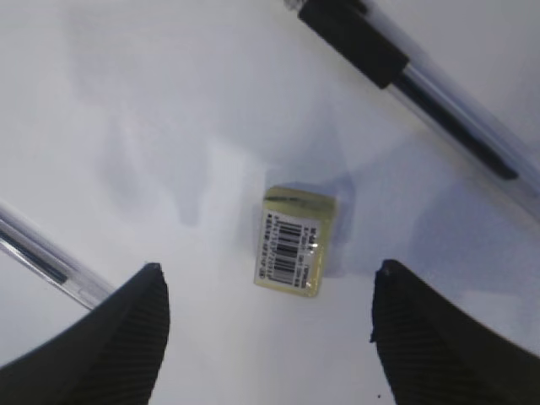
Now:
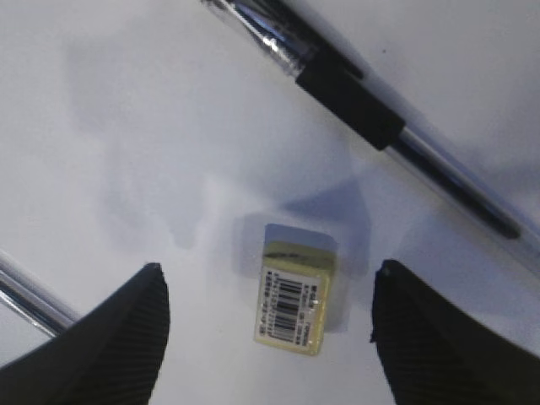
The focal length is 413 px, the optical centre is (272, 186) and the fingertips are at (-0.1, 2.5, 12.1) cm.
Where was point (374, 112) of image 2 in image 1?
[377, 48]
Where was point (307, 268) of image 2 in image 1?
[307, 211]
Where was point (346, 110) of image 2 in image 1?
[349, 46]
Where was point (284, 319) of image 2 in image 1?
[284, 261]
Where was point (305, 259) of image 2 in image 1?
[305, 203]
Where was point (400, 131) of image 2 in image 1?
[403, 68]
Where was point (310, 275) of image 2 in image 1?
[309, 218]
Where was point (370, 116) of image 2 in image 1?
[374, 51]
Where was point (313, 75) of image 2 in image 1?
[316, 8]
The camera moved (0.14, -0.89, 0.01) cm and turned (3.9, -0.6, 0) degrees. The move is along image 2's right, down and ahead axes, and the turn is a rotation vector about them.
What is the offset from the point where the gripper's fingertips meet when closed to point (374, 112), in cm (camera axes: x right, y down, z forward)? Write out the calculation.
Match in image 1: (377, 48)
Lens distortion: small
Corrected for the turn = (377, 48) rotated by (-3.9, 0.6, 0) degrees = (379, 78)
Shift in y = 78 − 112 = -34 px
Pixels from centre = 78 − 186 = -108 px
Depth = (focal length × move down − pixels from centre × move ahead) / shift = (413 × (-0.89) − (-108) × 0.01) / (-34) = (-367.57 − (-1.08)) / (-34) = -366.49 / (-34) = 10.8 cm
Right of the camera = (x − centre x) × depth / focal length = (374 − 272) × 10.8 / 413 = 2.7 cm
Down from the camera = (y − centre y) × depth / focal length = (112 − 186) × 10.8 / 413 = -1.9 cm
From the fingertips = (right, down, depth) − fingertips = (2.7, -1.9, 10.8) − (-0.1, 2.5, 12.1) = (2.8, -4.4, -1.3) cm
Between the fingers? no
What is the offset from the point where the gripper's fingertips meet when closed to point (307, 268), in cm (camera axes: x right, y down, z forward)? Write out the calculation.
Match in image 1: (307, 211)
Lens distortion: small
Corrected for the turn = (307, 211) rotated by (-3.9, 0.6, 0) degrees = (312, 239)
Shift in y = 239 − 268 = -29 px
Pixels from centre = 239 − 186 = 53 px
Depth = (focal length × move down − pixels from centre × move ahead) / shift = (413 × (-0.89) − 53 × 0.01) / (-29) = (-367.57 − 0.53) / (-29) = -368.1 / (-29) = 12.7 cm
Right of the camera = (x − centre x) × depth / focal length = (307 − 272) × 12.7 / 413 = 1.1 cm
Down from the camera = (y − centre y) × depth / focal length = (268 − 186) × 12.7 / 413 = 2.5 cm
From the fingertips = (right, down, depth) − fingertips = (1.1, 2.5, 12.7) − (-0.1, 2.5, 12.1) = (1.2, 0.0, 0.6) cm
Between the fingers? maybe
